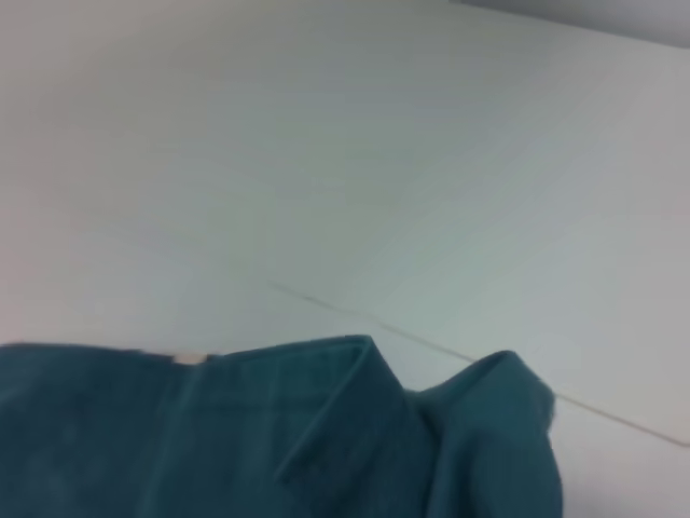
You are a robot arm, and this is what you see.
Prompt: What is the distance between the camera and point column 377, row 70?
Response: That's 657mm.

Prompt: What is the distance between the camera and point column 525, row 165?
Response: That's 519mm.

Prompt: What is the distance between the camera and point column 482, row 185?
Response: That's 494mm.

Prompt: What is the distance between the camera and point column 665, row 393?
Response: That's 339mm.

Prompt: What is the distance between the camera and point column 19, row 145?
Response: That's 512mm.

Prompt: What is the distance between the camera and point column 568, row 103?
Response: That's 616mm.

